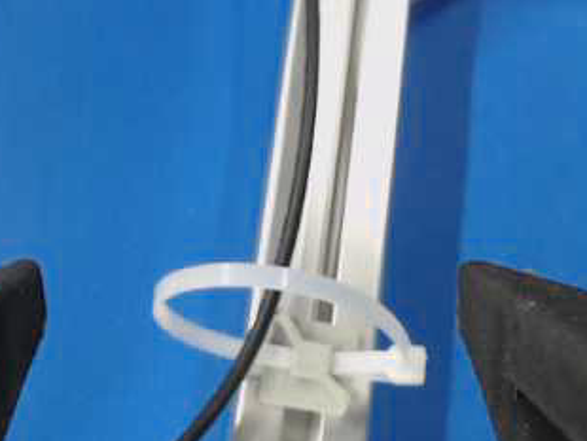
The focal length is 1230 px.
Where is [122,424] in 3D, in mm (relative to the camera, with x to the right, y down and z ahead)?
(-40, 48, 286)

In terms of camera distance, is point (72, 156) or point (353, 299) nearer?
point (353, 299)

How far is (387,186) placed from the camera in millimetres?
287

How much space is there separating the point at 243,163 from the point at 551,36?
0.094 meters

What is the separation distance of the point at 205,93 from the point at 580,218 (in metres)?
0.103

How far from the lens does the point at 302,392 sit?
0.855 feet

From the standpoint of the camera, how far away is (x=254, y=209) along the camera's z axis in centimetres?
31.1

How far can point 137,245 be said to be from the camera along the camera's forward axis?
30.5 centimetres

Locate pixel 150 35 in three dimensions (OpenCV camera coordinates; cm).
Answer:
(-3.8, -5.0, 32.9)

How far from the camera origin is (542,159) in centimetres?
32.4

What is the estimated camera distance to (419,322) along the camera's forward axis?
0.303 m

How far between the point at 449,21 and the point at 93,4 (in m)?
0.097

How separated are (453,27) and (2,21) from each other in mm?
122

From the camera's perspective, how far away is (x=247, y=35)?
0.332m

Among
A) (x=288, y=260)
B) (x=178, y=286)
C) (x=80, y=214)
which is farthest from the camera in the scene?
(x=80, y=214)

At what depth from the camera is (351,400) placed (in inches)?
10.34

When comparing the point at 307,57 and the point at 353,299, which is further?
the point at 307,57
